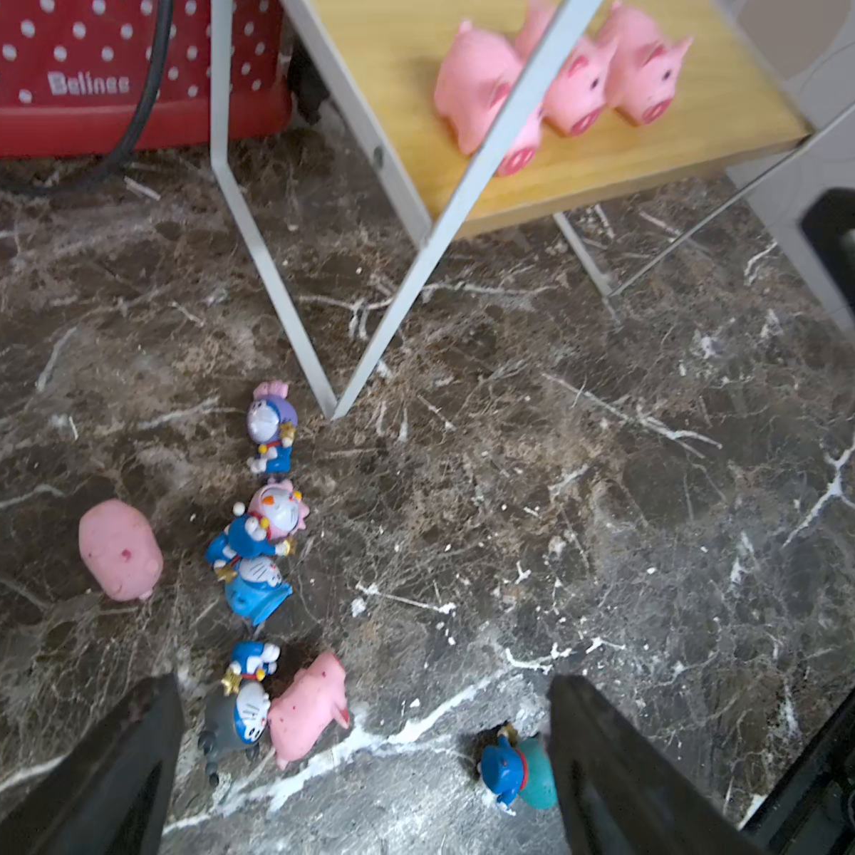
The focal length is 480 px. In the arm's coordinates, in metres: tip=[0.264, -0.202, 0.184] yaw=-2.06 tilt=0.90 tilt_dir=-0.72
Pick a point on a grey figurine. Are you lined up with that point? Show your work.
Grey figurine: pixel (238, 722)
Spot straight below the gripper: (269, 665)
Error right in the image ~ -0.013 m
Error up in the image ~ -0.022 m
Image right, in the arm's axes = (cos(yaw), sin(yaw)) = (cos(-2.06), sin(-2.06)) = (-0.470, -0.883)
Image up, in the arm's axes = (-sin(yaw), cos(yaw)) = (0.883, -0.470)
Move = error right * image right + error up * image up = -0.013 * (-0.470, -0.883) + (-0.022) * (0.883, -0.470) = (-0.013, 0.022) m
Target = tip + move = (0.264, -0.202) + (-0.013, 0.022) = (0.251, -0.180) m
Length of the move = sqrt((-0.013)**2 + 0.022**2) = 0.026 m
Lined up (within 0.02 m)? 0.026 >= 0.02, so no
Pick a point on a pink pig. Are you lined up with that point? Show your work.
Pink pig: pixel (308, 710)
Spot straight below the gripper: (269, 665)
Error right in the image ~ 0.018 m
Error up in the image ~ -0.017 m
Image right, in the arm's axes = (cos(yaw), sin(yaw)) = (cos(-2.06), sin(-2.06)) = (-0.470, -0.883)
Image up, in the arm's axes = (-sin(yaw), cos(yaw)) = (0.883, -0.470)
Move = error right * image right + error up * image up = 0.018 * (-0.470, -0.883) + (-0.017) * (0.883, -0.470) = (-0.023, -0.008) m
Target = tip + move = (0.264, -0.202) + (-0.023, -0.008) = (0.241, -0.210) m
Length of the move = sqrt((-0.023)**2 + (-0.008)**2) = 0.024 m
Lined up (within 0.02 m)? 0.024 >= 0.02, so no
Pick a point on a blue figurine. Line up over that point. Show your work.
Blue figurine: pixel (515, 766)
Spot straight below the gripper: (269, 665)
Error right in the image ~ 0.130 m
Error up in the image ~ -0.046 m
Image right, in the arm's axes = (cos(yaw), sin(yaw)) = (cos(-2.06), sin(-2.06)) = (-0.470, -0.883)
Image up, in the arm's axes = (-sin(yaw), cos(yaw)) = (0.883, -0.470)
Move = error right * image right + error up * image up = 0.130 * (-0.470, -0.883) + (-0.046) * (0.883, -0.470) = (-0.102, -0.093) m
Target = tip + move = (0.264, -0.202) + (-0.102, -0.093) = (0.162, -0.295) m
Length of the move = sqrt((-0.102)**2 + (-0.093)**2) = 0.138 m
Lined up before moving (within 0.02 m)? 0.138 >= 0.02, so no
